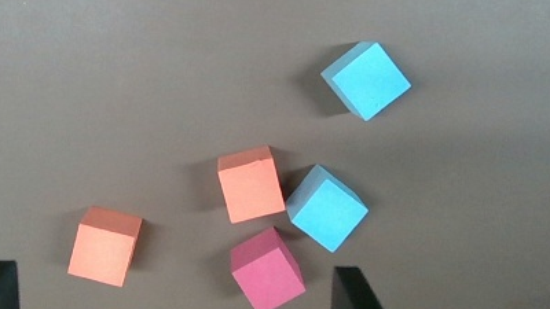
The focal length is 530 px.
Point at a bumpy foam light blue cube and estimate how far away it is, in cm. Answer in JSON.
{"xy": [365, 78], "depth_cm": 54.6}
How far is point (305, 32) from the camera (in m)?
0.601
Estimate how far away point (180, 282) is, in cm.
64.2
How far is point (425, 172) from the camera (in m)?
0.622
